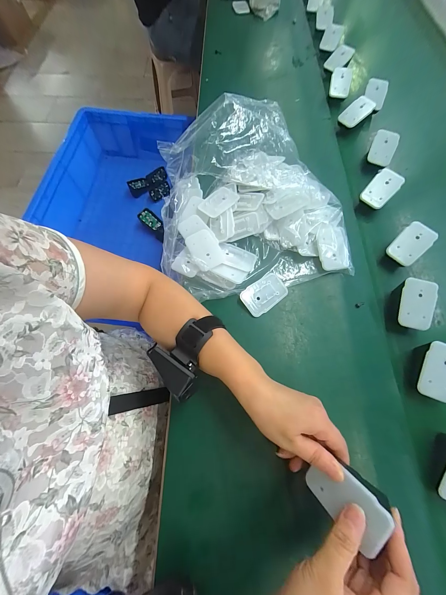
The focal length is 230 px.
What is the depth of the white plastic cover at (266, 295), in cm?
34.6
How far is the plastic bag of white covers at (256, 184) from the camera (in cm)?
36.1
